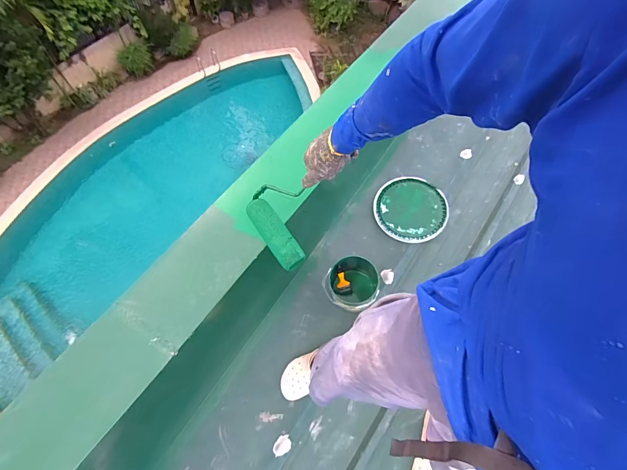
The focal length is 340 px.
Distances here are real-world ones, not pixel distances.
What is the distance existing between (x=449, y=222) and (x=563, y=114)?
4.646 ft

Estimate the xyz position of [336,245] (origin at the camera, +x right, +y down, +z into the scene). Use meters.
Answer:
(0.098, 0.047, 1.454)

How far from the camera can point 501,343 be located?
307 mm

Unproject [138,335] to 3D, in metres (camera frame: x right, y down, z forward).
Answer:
(-0.421, 0.243, 0.817)

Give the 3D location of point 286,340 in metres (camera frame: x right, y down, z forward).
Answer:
(-0.104, 0.415, 1.328)

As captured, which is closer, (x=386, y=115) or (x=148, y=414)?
(x=386, y=115)

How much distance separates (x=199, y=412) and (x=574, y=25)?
1.41m

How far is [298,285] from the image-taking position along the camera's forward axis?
4.621ft

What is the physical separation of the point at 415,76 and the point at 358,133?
16.1 cm

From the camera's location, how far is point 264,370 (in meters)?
1.33

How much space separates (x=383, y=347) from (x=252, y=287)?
0.89 meters

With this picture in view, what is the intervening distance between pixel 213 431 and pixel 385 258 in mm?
936

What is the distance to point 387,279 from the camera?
4.531ft

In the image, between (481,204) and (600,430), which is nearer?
(600,430)

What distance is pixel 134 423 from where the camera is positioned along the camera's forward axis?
1.18 m

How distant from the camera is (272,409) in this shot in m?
1.26

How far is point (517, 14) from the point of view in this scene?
242mm

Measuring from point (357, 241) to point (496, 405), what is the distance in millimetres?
1144

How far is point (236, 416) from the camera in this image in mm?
1233

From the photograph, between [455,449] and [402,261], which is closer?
[455,449]

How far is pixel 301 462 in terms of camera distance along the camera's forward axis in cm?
120.0

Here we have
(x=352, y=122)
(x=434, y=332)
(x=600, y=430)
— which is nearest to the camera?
(x=600, y=430)

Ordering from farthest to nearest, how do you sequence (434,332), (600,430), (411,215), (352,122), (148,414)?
1. (411,215)
2. (148,414)
3. (352,122)
4. (434,332)
5. (600,430)
